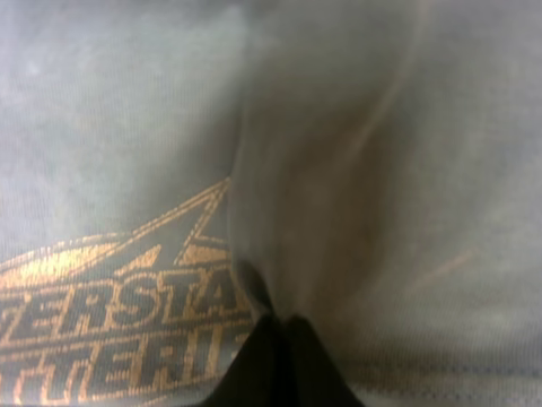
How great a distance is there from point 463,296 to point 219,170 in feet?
0.24

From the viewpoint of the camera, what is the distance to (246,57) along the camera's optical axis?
0.09 m

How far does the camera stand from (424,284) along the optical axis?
9.6 centimetres

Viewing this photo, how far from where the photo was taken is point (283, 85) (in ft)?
0.30

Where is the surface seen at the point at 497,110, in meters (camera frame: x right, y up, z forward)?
(0.055, 0.023, 0.087)

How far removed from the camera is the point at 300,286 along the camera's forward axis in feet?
0.32

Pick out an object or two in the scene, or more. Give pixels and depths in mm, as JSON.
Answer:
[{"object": "shirt", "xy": [434, 170], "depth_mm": 91}]

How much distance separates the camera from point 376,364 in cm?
10.2

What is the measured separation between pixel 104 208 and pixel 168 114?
0.03m

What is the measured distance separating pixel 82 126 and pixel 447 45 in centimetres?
9.2

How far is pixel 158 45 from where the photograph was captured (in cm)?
8.9

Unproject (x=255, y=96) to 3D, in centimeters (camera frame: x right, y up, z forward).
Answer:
(-0.4, 2.7, 9.3)

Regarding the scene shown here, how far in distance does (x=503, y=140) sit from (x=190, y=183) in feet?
0.26

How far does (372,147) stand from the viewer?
0.302ft

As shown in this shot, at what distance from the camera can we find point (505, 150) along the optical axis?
89mm
